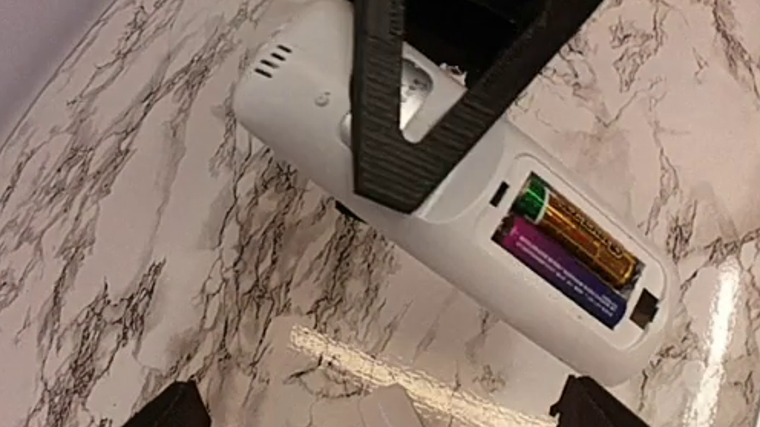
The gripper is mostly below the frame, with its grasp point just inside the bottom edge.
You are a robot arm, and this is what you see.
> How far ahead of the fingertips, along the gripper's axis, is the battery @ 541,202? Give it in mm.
48 mm
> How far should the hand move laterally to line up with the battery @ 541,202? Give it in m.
0.041 m to the right
